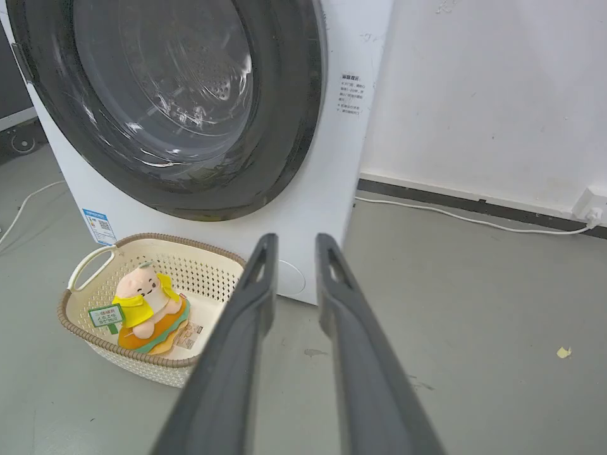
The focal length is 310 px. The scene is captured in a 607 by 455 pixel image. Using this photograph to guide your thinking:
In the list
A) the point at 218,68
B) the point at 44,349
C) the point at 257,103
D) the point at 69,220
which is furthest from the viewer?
the point at 69,220

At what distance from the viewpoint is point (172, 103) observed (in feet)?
1.680

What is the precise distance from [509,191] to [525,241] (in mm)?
157

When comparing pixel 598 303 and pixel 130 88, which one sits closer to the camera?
pixel 130 88

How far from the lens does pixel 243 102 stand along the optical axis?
1.537ft

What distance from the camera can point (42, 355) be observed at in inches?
22.38

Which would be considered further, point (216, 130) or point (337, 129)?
point (216, 130)

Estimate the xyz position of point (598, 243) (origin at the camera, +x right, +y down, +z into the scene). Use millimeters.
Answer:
(890, 49, 948)

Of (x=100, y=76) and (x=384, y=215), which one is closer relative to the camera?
(x=100, y=76)

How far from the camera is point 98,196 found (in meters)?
0.647

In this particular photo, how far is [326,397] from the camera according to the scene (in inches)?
22.08

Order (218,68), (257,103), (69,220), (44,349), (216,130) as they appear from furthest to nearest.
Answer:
(69,220)
(44,349)
(216,130)
(218,68)
(257,103)

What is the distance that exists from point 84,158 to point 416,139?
0.845m

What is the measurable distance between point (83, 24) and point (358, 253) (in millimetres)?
741

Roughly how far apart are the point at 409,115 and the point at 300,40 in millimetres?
665

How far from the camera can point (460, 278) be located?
81.1 cm

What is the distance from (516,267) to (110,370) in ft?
3.254

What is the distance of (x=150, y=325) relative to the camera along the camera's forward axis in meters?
0.540

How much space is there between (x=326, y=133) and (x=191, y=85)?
236mm

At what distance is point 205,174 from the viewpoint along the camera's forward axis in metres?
0.485

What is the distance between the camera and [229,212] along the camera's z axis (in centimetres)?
50.7

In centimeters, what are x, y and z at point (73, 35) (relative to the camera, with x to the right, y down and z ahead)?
(-35.3, -29.4, 44.5)

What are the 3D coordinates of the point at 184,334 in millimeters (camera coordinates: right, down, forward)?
(-239, 216, 618)
